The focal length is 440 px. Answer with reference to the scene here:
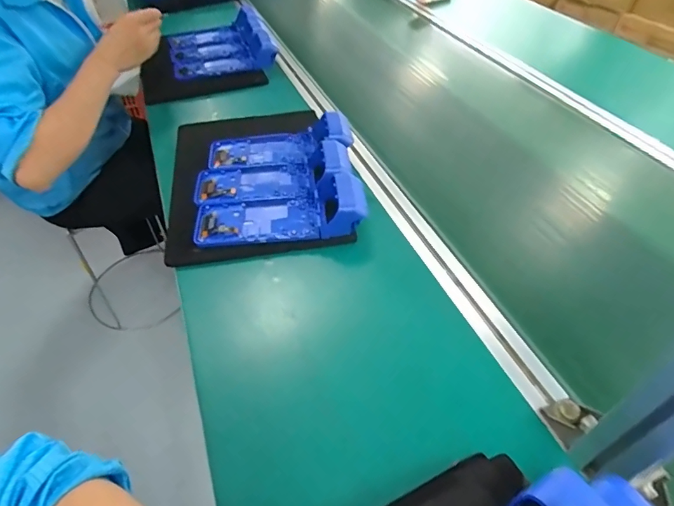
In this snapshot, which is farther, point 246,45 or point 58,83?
point 246,45

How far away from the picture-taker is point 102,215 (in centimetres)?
107.6

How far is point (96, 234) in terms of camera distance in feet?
5.145

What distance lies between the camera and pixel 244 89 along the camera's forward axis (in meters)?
0.939

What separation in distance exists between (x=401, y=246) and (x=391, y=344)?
12.8 cm

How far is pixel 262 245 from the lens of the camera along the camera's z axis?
1.851ft

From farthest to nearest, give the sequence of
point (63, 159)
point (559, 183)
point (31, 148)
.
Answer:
point (559, 183) > point (63, 159) > point (31, 148)

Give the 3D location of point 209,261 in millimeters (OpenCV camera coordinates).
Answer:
(-166, 11, 556)

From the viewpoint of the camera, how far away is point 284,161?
2.252 feet

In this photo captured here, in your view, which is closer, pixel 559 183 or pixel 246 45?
pixel 246 45

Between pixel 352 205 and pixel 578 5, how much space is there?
187.5 cm

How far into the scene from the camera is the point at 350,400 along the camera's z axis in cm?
55.0

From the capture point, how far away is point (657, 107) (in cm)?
184.3

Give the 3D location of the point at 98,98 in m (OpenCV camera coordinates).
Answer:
(-0.422, -0.273, 0.742)

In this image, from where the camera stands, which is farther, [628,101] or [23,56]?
[628,101]

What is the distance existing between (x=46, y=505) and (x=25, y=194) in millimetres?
961

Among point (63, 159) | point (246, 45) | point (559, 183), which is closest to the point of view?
point (63, 159)

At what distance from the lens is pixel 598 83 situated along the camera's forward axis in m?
1.936

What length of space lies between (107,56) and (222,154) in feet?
0.880

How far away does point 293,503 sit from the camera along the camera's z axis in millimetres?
493

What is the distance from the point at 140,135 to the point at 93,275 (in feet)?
2.918

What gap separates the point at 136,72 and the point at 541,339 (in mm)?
1450

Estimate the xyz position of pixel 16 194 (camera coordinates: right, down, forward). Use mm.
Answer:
(-753, -136, 974)
